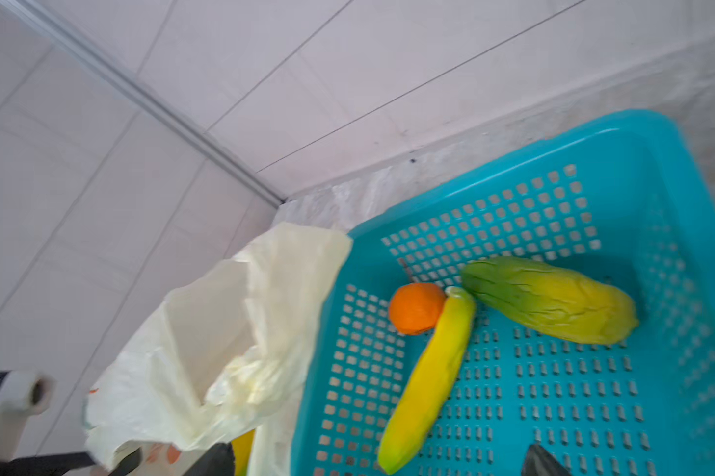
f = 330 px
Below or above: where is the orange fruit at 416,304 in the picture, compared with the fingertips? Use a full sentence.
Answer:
In the picture, the orange fruit at 416,304 is above the fingertips.
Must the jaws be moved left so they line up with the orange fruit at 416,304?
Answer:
No.
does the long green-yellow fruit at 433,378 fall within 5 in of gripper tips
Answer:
No.
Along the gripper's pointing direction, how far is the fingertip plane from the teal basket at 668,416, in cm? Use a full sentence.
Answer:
Only counting the approach direction, the teal basket at 668,416 is forward of the fingertip plane by 7.9 cm.
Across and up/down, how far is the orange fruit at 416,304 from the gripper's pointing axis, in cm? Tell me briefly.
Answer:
Move the gripper 3.7 cm right and 7.9 cm down.
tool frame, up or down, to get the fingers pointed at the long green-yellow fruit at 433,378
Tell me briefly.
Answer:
Move down.
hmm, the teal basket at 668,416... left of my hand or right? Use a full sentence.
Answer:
To center on the teal basket at 668,416, the arm must translate right.
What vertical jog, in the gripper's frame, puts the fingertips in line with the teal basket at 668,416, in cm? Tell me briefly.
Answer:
Go 7.8 cm down.
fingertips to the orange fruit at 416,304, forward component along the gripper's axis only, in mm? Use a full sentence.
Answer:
The axial distance from the jaws to the orange fruit at 416,304 is 201 mm.
